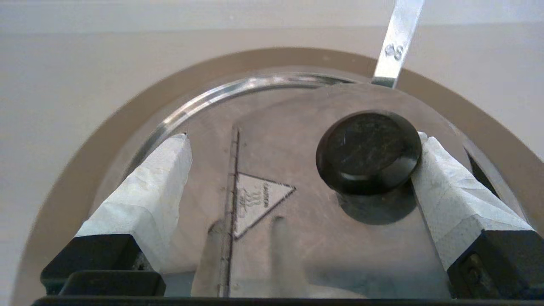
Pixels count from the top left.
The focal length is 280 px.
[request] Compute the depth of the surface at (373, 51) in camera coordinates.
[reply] 27.5 centimetres
